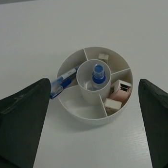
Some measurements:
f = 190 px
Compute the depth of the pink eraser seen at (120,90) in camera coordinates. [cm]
Approximately 34.8 cm.

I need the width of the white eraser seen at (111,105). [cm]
About 3.1 cm across.

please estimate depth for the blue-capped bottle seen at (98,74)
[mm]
I'd estimate 298 mm.

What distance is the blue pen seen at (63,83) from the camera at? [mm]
338 mm or so.

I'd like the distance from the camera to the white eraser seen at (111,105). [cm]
I'd say 34.2 cm.

